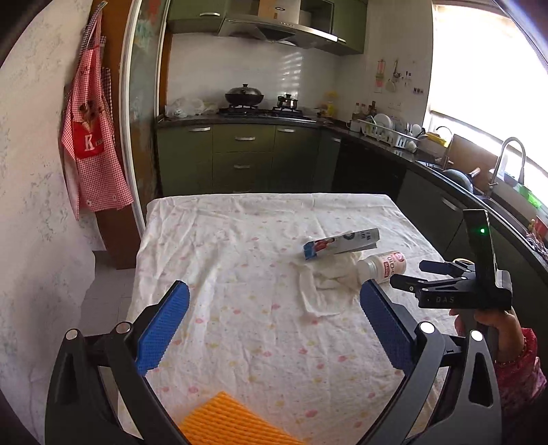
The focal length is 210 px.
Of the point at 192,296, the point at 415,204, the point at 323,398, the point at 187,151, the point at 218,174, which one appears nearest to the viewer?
the point at 323,398

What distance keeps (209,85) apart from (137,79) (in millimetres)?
958

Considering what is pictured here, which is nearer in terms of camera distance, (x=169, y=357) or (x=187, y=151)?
(x=169, y=357)

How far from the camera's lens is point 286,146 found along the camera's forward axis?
1558 mm

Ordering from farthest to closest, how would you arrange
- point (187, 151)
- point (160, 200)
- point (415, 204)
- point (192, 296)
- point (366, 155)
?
point (187, 151)
point (366, 155)
point (415, 204)
point (160, 200)
point (192, 296)

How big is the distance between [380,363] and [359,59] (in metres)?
2.306

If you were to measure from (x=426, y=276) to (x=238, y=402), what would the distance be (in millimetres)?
381

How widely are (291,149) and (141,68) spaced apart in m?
1.237

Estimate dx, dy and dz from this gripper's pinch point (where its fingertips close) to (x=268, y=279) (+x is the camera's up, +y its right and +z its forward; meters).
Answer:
(-0.042, -0.004, 0.165)

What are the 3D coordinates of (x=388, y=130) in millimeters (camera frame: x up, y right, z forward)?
(665, 811, 1190)

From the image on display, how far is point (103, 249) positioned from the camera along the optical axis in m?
0.928

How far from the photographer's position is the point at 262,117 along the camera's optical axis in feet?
4.629

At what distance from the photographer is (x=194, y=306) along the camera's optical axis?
239 mm

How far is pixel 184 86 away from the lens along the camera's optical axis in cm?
143.6

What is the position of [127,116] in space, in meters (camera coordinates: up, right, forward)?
(0.443, -0.586, 0.618)

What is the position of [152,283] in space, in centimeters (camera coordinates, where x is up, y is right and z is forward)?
(-8.1, -16.9, 25.6)

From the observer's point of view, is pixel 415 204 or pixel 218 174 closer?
pixel 415 204

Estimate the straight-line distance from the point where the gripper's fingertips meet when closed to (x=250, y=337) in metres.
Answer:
0.130

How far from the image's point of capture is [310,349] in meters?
0.210

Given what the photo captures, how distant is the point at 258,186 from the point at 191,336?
153.3cm

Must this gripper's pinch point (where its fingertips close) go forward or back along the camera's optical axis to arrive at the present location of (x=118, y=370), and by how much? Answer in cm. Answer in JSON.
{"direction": "back", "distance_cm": 9.0}

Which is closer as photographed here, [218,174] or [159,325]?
[159,325]

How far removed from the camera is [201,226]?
0.378 m

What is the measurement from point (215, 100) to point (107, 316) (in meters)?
1.841

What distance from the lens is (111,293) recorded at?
0.899 meters

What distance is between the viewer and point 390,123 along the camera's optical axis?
129.0cm

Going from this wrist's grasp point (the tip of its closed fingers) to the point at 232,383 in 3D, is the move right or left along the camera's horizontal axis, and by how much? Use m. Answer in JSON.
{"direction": "left", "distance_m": 0.040}
